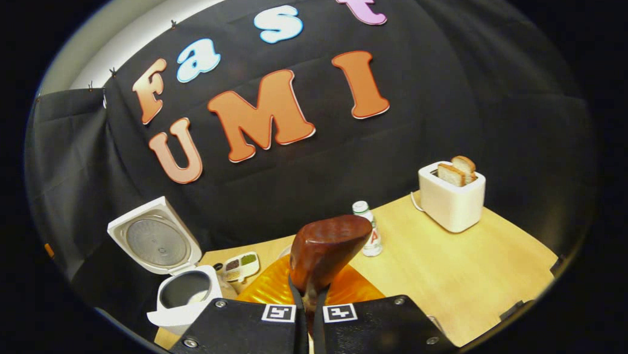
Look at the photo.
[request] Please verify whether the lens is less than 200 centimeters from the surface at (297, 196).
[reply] yes
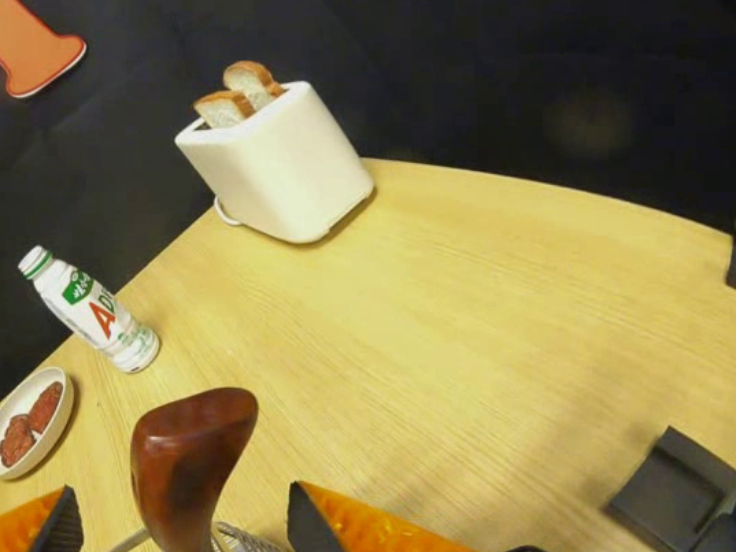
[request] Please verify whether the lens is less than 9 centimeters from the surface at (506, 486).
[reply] no
